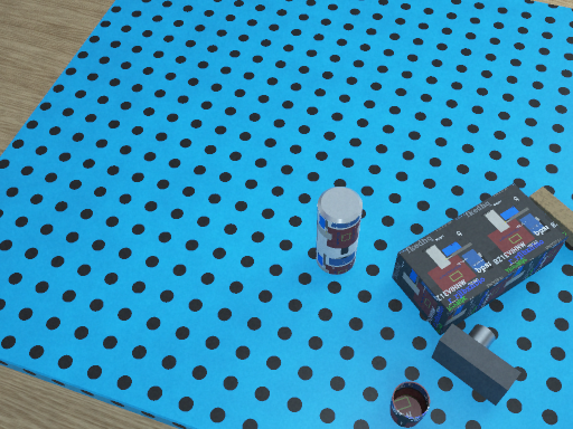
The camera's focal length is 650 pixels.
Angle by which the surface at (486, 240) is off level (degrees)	0°
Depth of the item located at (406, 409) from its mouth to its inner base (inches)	1.6 in
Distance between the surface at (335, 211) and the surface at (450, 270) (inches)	6.3 in
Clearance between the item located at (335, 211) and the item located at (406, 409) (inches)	6.7 in
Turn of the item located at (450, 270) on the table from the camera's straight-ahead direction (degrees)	59°
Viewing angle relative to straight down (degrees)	33°
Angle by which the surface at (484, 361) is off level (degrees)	0°
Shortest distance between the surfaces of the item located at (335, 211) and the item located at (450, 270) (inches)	2.0 in
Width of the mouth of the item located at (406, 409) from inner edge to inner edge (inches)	1.5 in
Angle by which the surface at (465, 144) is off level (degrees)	0°
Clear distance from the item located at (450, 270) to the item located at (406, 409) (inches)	3.4 in
